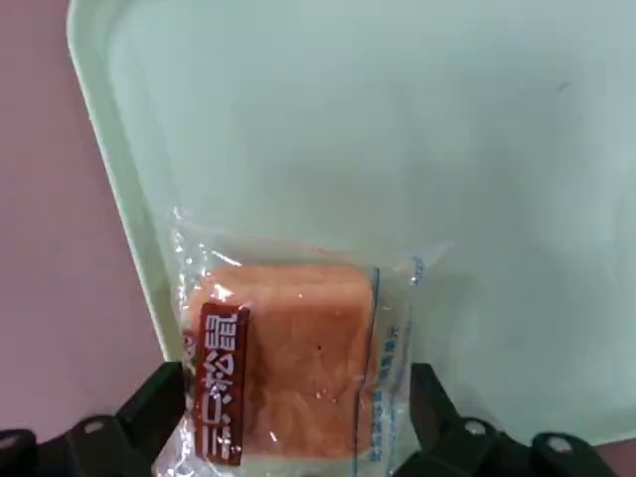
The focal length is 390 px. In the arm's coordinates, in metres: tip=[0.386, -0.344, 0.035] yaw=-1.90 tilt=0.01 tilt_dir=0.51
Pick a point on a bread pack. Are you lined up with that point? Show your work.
Bread pack: pixel (288, 368)
Spot straight below the gripper: (299, 369)
Offset right in the picture ~ -0.003 m
Offset up in the picture ~ 0.006 m
Picture right, in the arm's axes = (cos(yaw), sin(yaw)) = (cos(-1.90), sin(-1.90)) = (-0.323, -0.946)
Picture up, in the arm's axes = (-sin(yaw), cos(yaw)) = (0.946, -0.323)
Move = offset right * picture right + offset up * picture up = -0.003 * (-0.323, -0.946) + 0.006 * (0.946, -0.323) = (0.007, 0.001) m
Target = tip + move = (0.386, -0.344) + (0.007, 0.001) = (0.393, -0.343) m
Distance to move = sqrt(0.007**2 + 0.001**2) = 0.007 m
Lined up (within 0.02 m)? 0.007 < 0.02, so yes
